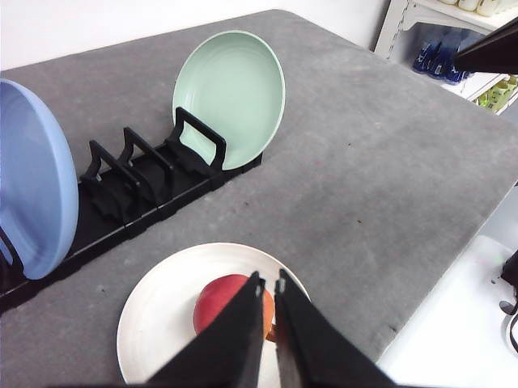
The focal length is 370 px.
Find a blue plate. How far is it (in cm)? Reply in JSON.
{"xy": [33, 206], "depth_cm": 40.9}
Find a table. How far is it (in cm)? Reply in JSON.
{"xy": [380, 178], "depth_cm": 62.0}
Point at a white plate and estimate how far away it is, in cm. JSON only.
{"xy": [163, 312], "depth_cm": 40.0}
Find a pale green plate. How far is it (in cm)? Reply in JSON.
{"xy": [234, 92], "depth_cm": 56.7}
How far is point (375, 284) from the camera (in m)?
0.471
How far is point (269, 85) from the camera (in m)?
0.528
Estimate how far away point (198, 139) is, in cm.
57.2
